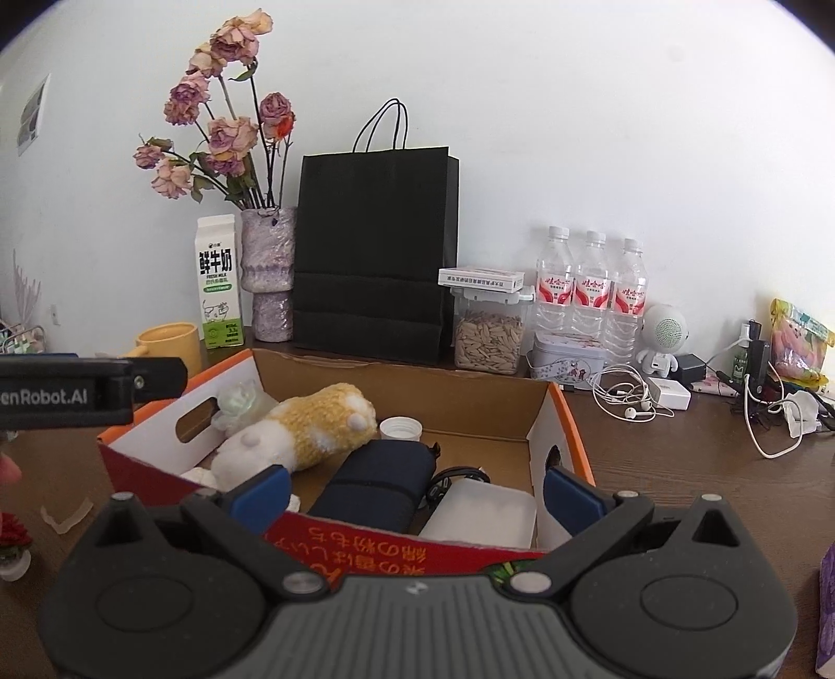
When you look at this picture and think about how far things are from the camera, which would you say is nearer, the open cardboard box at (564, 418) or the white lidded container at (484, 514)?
Closer: the white lidded container
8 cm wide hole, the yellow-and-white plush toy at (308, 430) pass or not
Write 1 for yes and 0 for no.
1
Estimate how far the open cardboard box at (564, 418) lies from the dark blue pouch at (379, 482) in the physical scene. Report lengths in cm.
It's about 14.9 cm.
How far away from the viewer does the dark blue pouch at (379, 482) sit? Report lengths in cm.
Depth: 25.6 cm.
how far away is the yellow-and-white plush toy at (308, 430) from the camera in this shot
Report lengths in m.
I'd say 0.284 m.
